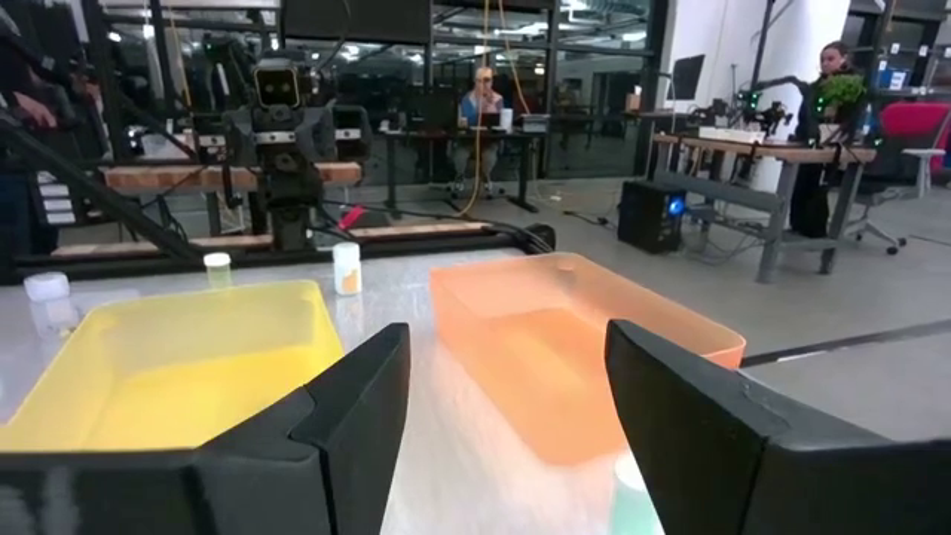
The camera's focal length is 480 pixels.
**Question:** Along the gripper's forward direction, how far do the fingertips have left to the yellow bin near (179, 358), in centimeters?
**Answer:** 28.8cm.

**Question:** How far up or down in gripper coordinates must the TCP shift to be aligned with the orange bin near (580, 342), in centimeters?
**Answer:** 19.8cm down.

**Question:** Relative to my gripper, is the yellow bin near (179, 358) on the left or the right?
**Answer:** Left.

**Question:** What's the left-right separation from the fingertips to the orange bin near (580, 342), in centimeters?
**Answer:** 9.9cm to the right.

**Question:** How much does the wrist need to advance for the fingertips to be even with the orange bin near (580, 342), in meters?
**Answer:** 0.349m.

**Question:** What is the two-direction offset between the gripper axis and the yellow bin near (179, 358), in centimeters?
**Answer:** 28.5cm to the left / 18.2cm down.

